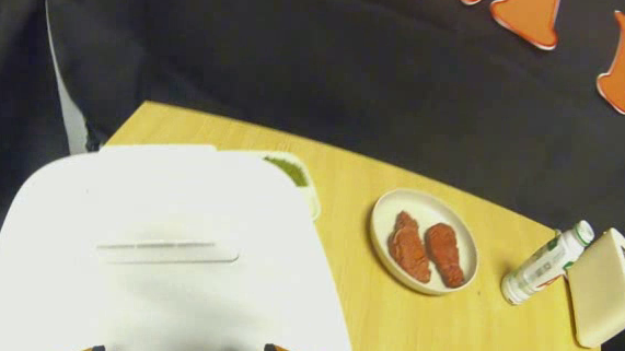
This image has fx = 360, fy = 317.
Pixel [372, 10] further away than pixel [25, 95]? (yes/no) no
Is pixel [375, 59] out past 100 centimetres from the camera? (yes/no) no
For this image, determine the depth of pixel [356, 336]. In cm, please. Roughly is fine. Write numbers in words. thirty-six centimetres
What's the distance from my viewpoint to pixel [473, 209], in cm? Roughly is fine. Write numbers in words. seventy-two centimetres
